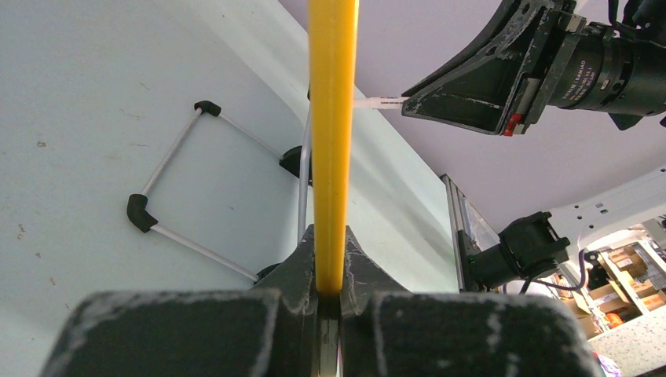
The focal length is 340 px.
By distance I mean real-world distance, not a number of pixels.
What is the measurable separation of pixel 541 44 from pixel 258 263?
0.871 feet

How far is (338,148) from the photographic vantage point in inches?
2.46

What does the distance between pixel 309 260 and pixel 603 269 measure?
3612mm

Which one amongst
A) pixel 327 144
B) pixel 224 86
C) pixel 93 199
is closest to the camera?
pixel 327 144

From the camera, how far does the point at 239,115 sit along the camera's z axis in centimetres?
36.4

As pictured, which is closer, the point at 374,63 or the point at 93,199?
the point at 93,199

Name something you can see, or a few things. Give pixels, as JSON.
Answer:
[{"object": "wire stand", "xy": [138, 210]}]

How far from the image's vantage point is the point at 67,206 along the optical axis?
0.19 metres

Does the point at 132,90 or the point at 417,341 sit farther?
the point at 132,90

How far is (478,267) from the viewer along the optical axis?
1.853ft

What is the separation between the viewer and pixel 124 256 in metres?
0.20

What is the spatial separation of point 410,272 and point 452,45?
0.48 metres

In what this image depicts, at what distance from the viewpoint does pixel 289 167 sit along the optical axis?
368mm

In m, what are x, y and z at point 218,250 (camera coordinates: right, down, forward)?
(-0.087, 0.046, 0.251)

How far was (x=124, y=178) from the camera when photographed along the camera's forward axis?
228mm

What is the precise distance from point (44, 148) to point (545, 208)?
94.1 centimetres

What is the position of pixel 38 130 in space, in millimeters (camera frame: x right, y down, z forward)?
(-182, -36, 205)

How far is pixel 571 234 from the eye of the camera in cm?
48.6
